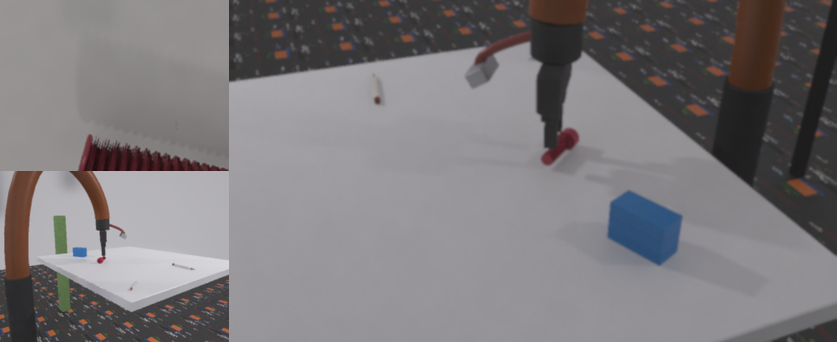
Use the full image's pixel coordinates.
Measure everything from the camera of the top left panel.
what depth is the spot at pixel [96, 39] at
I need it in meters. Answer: 0.139
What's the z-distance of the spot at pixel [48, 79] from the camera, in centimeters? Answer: 14.9
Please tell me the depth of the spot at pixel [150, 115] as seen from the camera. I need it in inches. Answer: 6.0
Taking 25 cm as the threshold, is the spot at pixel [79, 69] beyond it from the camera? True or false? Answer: false
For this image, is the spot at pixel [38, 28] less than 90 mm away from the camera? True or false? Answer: false
